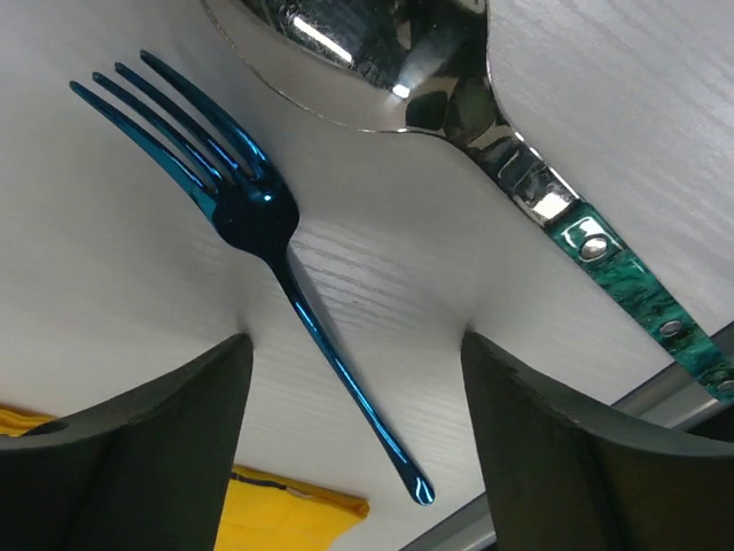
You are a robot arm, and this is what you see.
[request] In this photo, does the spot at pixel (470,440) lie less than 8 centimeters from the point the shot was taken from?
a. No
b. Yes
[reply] a.
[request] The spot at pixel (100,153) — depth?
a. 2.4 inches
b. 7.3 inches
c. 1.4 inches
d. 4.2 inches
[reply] d.
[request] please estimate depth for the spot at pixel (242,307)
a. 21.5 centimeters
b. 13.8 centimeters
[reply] b.
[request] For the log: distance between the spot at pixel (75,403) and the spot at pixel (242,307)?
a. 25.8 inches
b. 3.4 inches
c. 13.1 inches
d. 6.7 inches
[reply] b.
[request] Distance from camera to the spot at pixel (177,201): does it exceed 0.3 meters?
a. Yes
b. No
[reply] b.
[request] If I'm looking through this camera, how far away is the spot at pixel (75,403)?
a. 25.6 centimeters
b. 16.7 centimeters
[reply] b.
